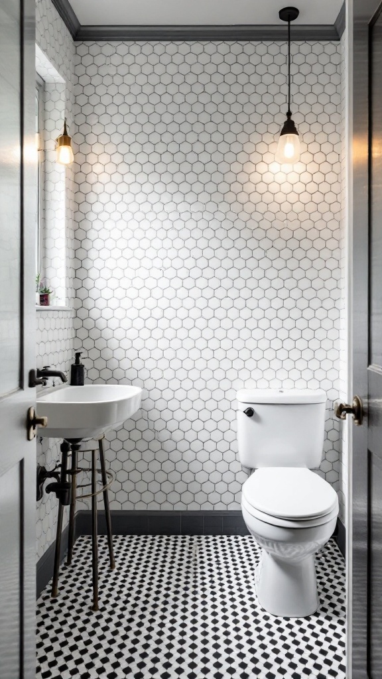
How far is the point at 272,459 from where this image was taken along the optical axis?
232 cm

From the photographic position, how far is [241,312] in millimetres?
2537

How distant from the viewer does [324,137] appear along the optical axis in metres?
2.49

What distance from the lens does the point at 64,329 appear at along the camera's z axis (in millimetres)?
2408

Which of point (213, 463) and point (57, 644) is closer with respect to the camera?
point (57, 644)

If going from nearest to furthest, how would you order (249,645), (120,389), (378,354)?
(378,354), (249,645), (120,389)

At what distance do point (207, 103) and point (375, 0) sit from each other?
1.59m

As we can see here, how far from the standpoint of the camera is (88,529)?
2.57m

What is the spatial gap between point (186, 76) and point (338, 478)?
7.34ft

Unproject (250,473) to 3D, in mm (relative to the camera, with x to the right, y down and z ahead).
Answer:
(309, 699, 2520)

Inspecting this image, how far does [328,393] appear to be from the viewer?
99.9 inches

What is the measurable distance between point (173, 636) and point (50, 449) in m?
0.93

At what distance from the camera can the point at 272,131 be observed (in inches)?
98.4

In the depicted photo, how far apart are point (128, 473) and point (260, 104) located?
205 cm

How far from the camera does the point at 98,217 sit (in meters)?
2.55

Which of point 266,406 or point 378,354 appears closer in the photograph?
point 378,354

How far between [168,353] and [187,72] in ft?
4.79

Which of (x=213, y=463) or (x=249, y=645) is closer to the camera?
(x=249, y=645)

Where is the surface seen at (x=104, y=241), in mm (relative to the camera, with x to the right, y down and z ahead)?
(-456, -515, 2549)

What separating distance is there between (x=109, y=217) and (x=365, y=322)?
1765 mm

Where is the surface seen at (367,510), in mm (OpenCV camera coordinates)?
(400, 388, 1095)

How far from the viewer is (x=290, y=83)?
2.49 meters

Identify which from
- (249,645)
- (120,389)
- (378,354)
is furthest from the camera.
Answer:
(120,389)
